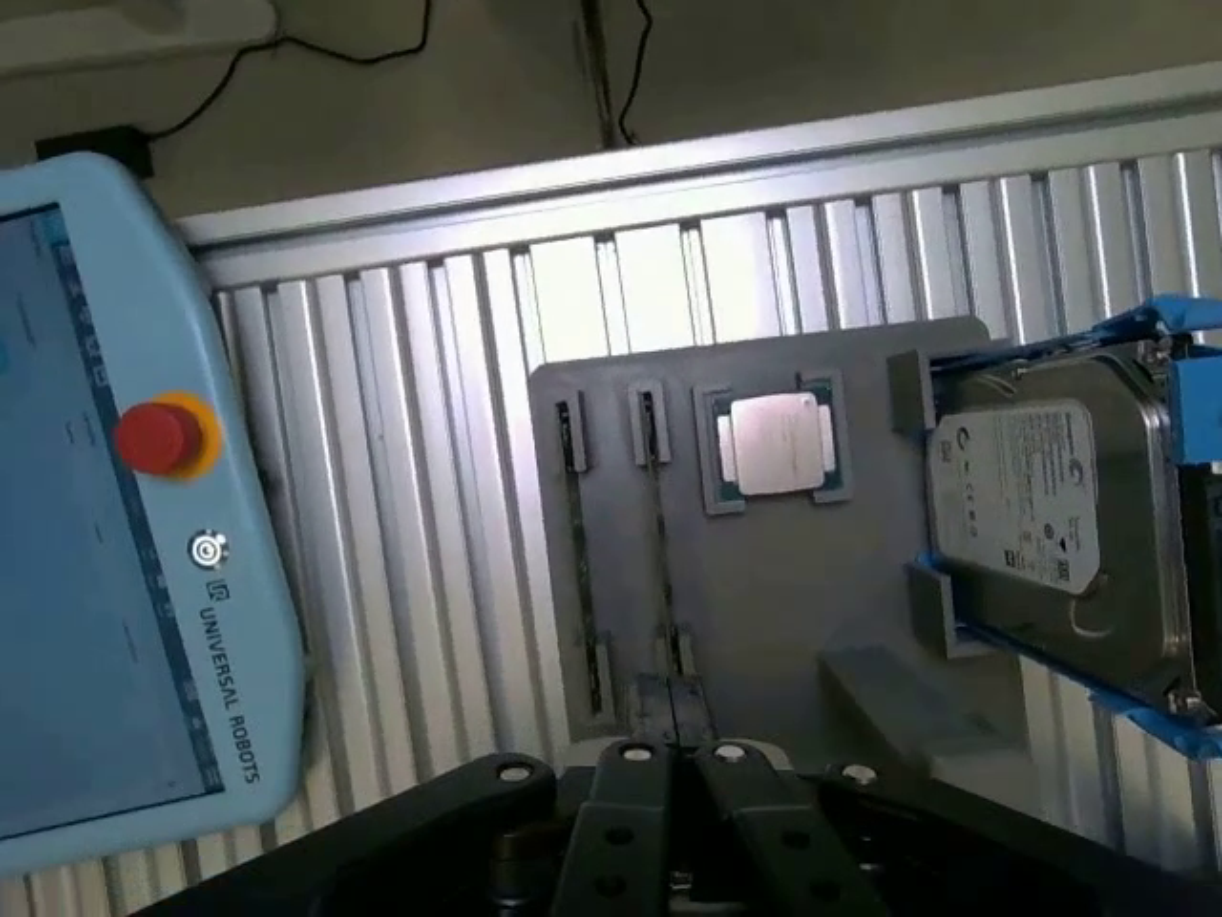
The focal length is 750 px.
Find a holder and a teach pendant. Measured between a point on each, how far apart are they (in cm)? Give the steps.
Holder: pixel (764, 593), depth ≈ 34.0 cm
Teach pendant: pixel (115, 537), depth ≈ 32.1 cm
Offset in the image plane ≈ 28.5 cm
Depth offset = 34.0 - 32.1 = 1.9 cm
Total distance = √(offset in the image plane² + depth offset²) = √(28.5² + 1.9²) = 28.6 cm
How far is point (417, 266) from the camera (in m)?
0.347
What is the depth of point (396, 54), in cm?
118.2
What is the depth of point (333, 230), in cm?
35.5
